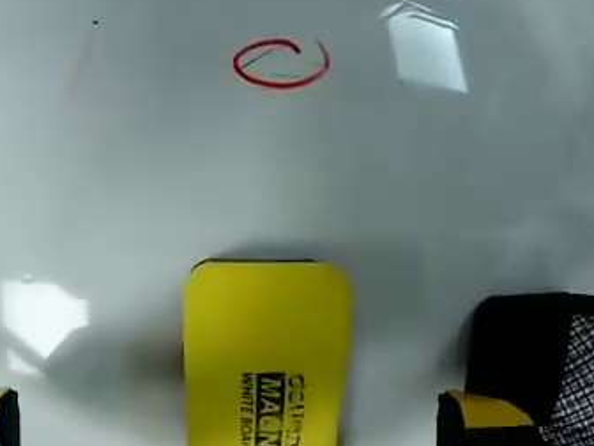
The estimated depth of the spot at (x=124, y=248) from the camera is 120 mm.
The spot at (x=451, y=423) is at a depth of 84 mm.
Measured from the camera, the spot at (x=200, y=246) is 126 mm away.
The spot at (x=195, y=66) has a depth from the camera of 130 mm.
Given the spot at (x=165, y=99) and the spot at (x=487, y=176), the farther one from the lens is the spot at (x=487, y=176).
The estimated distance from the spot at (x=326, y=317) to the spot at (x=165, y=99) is 95 mm.
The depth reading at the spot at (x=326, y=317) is 107 mm.
